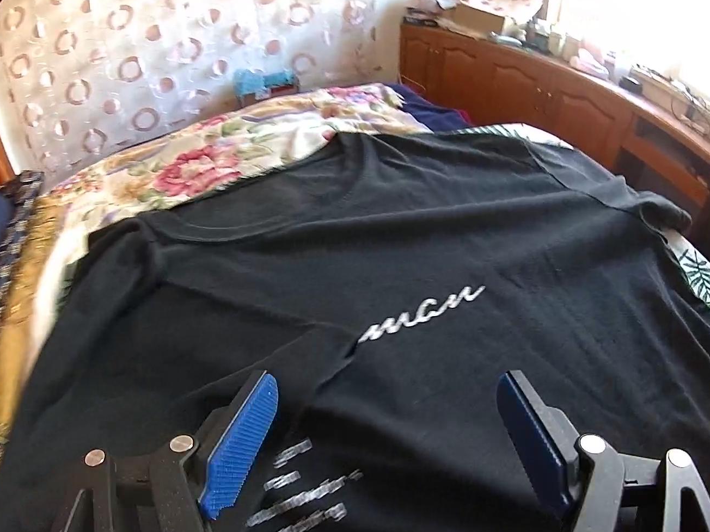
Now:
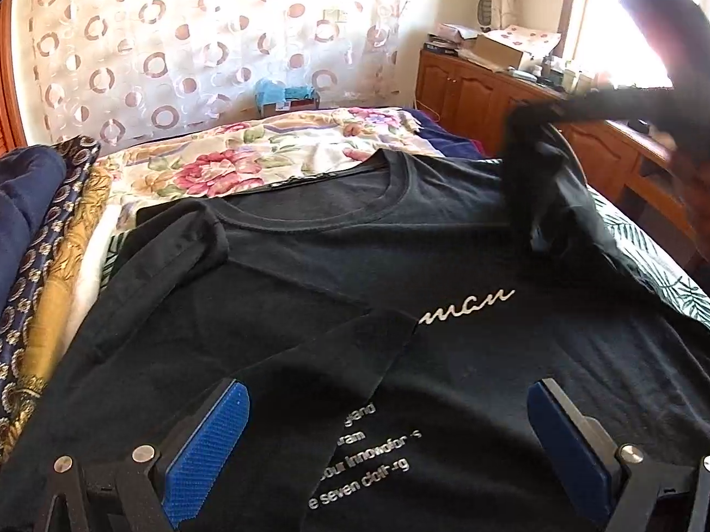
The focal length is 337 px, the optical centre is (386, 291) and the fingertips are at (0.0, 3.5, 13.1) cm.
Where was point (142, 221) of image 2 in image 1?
[91, 245]
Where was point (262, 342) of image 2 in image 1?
[196, 372]
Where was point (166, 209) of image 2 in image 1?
[107, 232]
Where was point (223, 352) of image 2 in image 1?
[160, 386]
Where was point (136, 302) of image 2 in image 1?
[80, 338]
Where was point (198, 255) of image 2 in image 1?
[134, 280]
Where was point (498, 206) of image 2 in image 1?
[469, 184]
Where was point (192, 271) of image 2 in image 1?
[130, 298]
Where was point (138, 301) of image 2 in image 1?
[81, 336]
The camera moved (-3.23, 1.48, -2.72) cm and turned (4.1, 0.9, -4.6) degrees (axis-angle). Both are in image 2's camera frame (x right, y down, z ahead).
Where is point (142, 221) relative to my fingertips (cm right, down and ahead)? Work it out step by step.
Match in image 1: (91, 245)
Lens distortion: too large to triangulate
Estimated depth ≈ 20.1 cm
Right of the camera ≈ -18.4 cm
Down from the camera ≈ -5.3 cm
From the fingertips = (right, down, depth) - fingertips = (-18.4, -5.3, 20.1) - (0.0, 3.5, 13.1) = (-18.4, -8.8, 7.0) cm
Between the fingers? no
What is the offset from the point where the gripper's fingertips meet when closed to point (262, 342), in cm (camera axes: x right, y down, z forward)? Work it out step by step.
Match in image 1: (196, 372)
Lens distortion: too large to triangulate
Estimated depth ≈ 16.1 cm
Right of the camera ≈ -6.3 cm
Down from the camera ≈ 2.6 cm
From the fingertips = (right, down, depth) - fingertips = (-6.3, 2.6, 16.1) - (0.0, 3.5, 13.1) = (-6.3, -0.9, 3.0) cm
Between the fingers? no
